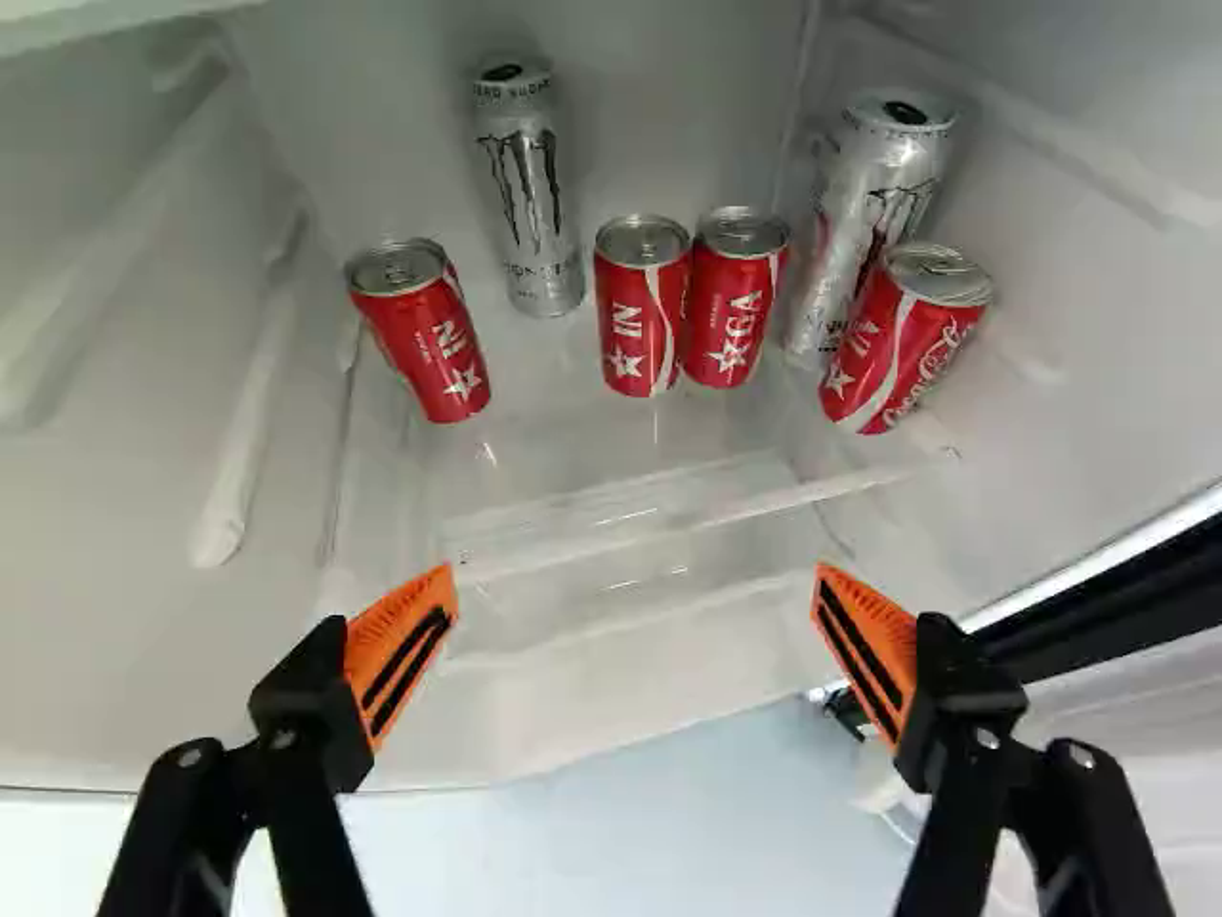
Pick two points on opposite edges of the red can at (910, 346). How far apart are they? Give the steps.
Real size ≈ 5.7 cm
Endpoints: (857, 311), (943, 368)
Apparent size = √((943 - 857)² + (368 - 311)²) = 103 px
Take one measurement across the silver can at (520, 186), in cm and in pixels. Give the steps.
Real size ≈ 5.5 cm
Endpoints: (483, 193), (564, 179)
Apparent size = √((564 - 483)² + (193 - 179)²) = 82 px
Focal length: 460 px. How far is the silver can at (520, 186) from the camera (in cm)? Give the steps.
Depth = focal length · real size / apparent size = 460 · 5.5 / 82 = 30.9 cm
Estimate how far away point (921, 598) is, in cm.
35.6
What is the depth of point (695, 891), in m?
0.454
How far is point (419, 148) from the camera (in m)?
0.314
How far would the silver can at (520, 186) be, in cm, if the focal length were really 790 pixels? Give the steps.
Depth = focal length · real size / apparent size = 790 · 5.5 / 82 = 53.0 cm
